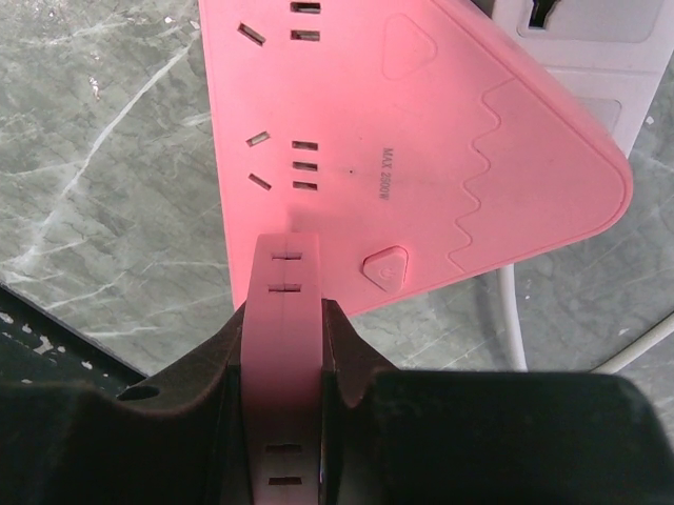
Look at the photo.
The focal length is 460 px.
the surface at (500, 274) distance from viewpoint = 22.7 cm
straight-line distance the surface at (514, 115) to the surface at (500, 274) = 12.0 cm
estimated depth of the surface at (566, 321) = 25.9 cm
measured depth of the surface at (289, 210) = 14.3 cm
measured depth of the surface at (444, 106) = 12.2 cm
